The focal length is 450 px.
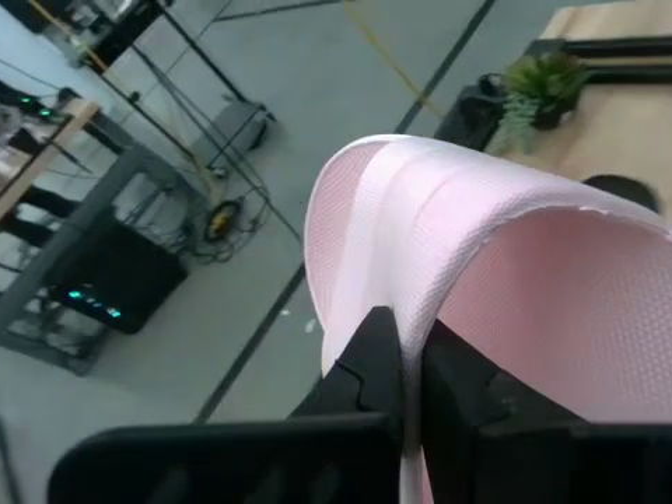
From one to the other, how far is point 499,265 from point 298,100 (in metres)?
3.078

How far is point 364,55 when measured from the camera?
2.921m

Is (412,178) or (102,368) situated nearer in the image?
(412,178)

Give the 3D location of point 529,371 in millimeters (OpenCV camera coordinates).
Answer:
(61, 38, 138)

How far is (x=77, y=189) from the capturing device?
2.679 metres

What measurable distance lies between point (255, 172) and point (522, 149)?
7.532ft

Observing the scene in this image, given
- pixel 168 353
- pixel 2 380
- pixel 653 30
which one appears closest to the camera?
pixel 653 30

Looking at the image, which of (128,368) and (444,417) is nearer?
(444,417)

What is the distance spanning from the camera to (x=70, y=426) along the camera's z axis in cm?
234.1

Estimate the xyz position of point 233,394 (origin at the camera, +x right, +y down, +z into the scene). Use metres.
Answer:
(-0.413, 0.577, 1.867)

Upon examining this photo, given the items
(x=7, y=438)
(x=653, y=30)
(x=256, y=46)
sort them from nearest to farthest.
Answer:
(x=653, y=30) < (x=7, y=438) < (x=256, y=46)

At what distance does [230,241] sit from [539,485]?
8.263ft

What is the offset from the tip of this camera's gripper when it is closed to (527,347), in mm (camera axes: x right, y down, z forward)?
(42, 10, 30)

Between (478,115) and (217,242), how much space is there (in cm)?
202.9

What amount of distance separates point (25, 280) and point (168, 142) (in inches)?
41.84

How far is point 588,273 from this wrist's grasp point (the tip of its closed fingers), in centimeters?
5.7

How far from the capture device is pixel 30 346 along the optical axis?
2.397 metres

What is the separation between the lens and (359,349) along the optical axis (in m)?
0.082

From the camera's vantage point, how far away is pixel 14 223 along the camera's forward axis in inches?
103.06

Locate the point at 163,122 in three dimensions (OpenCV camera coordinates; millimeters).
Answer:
(-1032, -778, 2805)

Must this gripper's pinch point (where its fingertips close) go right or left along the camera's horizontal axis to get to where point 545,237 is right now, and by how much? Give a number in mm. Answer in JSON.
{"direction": "right", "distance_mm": 43}

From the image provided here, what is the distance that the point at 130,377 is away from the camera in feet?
7.538

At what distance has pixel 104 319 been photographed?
238.8 centimetres

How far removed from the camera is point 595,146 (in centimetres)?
57.6

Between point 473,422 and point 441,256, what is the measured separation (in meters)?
0.034

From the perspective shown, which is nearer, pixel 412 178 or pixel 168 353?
pixel 412 178

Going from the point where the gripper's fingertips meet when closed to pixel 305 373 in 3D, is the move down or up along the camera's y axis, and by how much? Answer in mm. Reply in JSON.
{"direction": "down", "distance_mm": 437}
